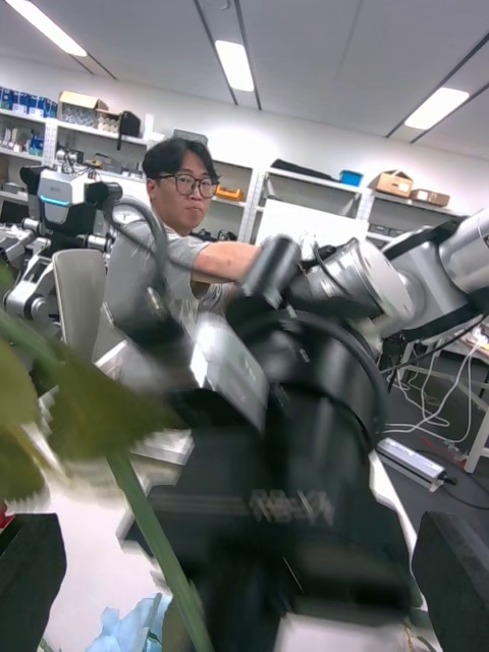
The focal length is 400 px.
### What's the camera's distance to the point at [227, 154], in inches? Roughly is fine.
217 inches

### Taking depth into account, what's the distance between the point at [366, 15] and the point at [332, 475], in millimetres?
3655 millimetres

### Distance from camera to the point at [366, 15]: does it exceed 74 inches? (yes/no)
yes

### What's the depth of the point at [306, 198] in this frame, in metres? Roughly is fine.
5.46 metres

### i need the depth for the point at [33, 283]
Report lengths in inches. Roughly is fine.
79 inches

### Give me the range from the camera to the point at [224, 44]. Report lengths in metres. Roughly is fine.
3.71 metres

